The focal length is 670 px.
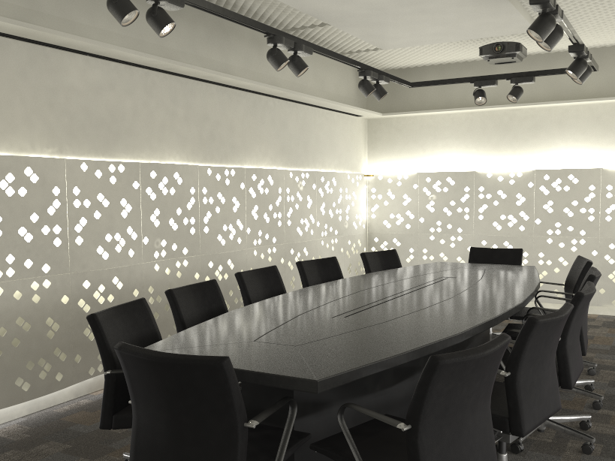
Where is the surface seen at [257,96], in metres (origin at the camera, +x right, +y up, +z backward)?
(-0.42, 1.11, -5.57)

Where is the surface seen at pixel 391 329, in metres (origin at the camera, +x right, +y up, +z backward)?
(0.34, -0.40, -2.64)

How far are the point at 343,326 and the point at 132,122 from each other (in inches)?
91.2

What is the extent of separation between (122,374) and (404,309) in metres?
1.30

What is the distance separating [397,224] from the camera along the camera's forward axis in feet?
23.8

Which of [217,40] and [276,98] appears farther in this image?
[276,98]

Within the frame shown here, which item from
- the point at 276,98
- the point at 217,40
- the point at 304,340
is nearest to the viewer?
the point at 304,340

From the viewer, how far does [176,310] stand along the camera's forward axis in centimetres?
312

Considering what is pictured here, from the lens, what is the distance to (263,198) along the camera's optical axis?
5.56 m

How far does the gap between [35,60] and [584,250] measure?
5055 millimetres

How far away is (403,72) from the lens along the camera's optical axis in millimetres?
7284

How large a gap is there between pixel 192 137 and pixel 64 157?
1.18 m

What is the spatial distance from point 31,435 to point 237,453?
1.91m

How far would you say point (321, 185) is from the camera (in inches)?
254

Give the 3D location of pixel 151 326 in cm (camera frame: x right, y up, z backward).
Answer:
(-67, -41, -285)

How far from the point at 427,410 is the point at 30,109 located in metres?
2.81

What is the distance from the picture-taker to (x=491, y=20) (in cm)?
376

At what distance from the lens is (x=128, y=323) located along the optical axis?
107 inches

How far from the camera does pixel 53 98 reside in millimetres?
3765

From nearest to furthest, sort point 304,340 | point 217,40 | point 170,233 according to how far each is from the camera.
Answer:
1. point 304,340
2. point 170,233
3. point 217,40

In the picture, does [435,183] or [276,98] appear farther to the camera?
[435,183]

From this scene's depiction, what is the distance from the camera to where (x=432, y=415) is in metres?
1.88

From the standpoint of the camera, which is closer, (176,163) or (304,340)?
(304,340)
